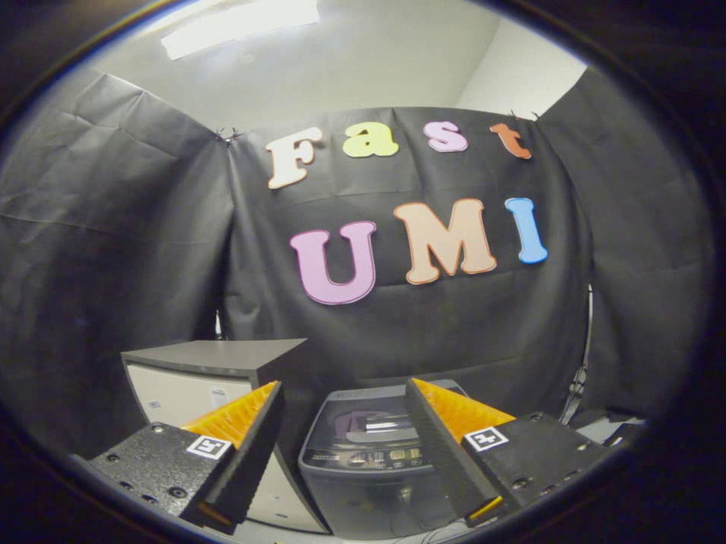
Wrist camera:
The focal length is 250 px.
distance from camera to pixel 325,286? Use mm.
About 788 mm.

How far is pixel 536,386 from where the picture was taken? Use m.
Looks like 0.661 m.

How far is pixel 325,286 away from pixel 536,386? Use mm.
About 899 mm apart.

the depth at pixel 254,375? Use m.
About 0.298 m from the camera.

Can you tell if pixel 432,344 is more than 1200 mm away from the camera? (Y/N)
N

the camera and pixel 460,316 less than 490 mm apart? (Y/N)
N

